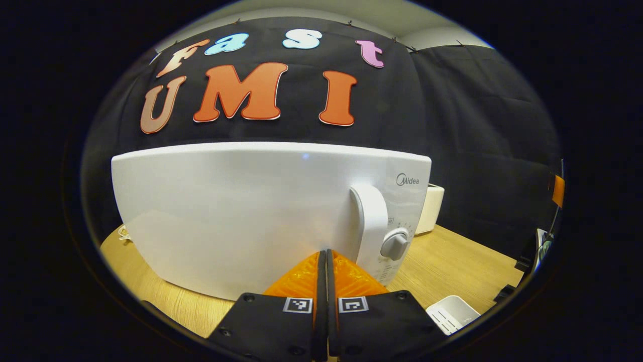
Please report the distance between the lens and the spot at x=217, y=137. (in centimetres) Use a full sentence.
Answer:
The scene depth at the spot at x=217, y=137 is 52.1cm.
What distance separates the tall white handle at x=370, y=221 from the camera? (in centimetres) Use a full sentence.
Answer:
Measured from the camera, the tall white handle at x=370, y=221 is 12.2cm away.
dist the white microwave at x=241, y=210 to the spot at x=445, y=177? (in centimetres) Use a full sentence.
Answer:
The segment joining the white microwave at x=241, y=210 and the spot at x=445, y=177 has a length of 76.4cm.
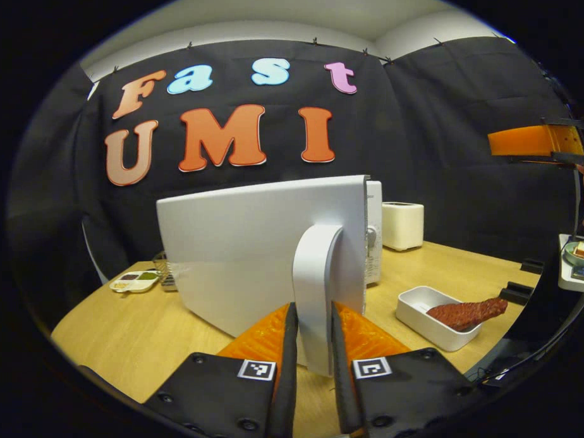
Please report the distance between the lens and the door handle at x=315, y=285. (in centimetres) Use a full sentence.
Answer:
The scene depth at the door handle at x=315, y=285 is 11.3cm.
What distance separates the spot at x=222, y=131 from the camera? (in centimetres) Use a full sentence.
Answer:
Measured from the camera, the spot at x=222, y=131 is 74.2cm away.
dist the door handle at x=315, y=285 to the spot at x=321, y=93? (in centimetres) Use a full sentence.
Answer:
The segment joining the door handle at x=315, y=285 and the spot at x=321, y=93 has a length of 101.4cm.
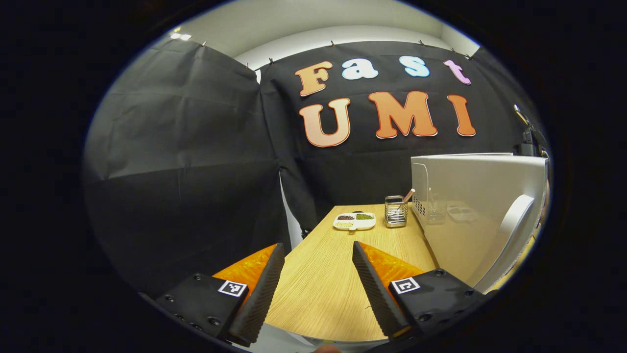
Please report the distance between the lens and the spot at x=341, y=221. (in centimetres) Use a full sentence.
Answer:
The scene depth at the spot at x=341, y=221 is 59.2cm.
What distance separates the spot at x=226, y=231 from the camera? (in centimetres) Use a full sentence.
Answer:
Measured from the camera, the spot at x=226, y=231 is 59.3cm away.
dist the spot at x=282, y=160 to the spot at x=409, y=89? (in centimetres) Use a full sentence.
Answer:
The segment joining the spot at x=282, y=160 and the spot at x=409, y=89 has a length of 95.2cm.
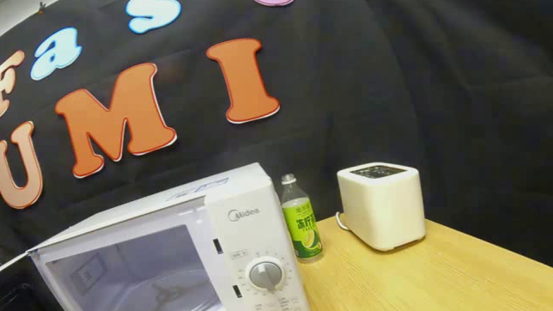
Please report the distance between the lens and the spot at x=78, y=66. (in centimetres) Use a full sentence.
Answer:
The scene depth at the spot at x=78, y=66 is 67.0cm.
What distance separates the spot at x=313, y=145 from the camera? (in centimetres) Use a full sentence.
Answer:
Measured from the camera, the spot at x=313, y=145 is 81.4cm away.
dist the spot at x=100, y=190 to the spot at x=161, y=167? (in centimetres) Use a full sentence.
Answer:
The segment joining the spot at x=100, y=190 and the spot at x=161, y=167 has a length of 21.2cm.
